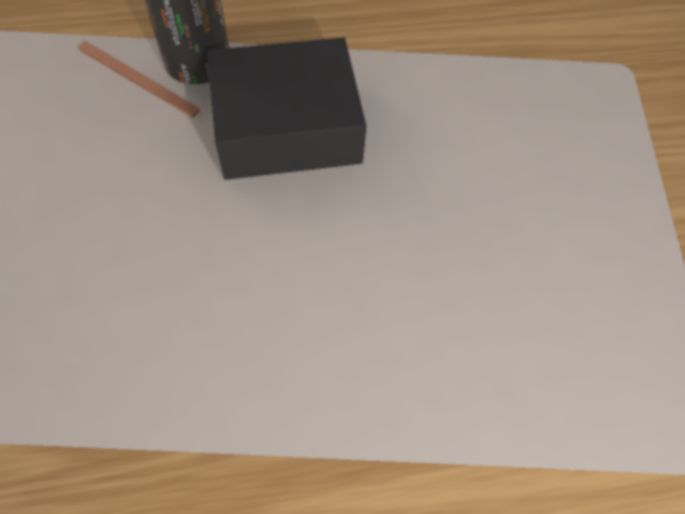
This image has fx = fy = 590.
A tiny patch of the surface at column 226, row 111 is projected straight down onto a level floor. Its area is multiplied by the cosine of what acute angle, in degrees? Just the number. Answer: 0
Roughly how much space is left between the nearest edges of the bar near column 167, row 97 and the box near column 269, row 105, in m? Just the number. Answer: 0.013
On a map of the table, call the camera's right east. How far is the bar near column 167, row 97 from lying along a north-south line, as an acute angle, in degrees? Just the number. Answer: 59
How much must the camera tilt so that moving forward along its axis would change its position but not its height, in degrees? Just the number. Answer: 62
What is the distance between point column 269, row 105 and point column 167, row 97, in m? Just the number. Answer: 0.101
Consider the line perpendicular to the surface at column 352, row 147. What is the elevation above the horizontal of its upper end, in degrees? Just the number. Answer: 0
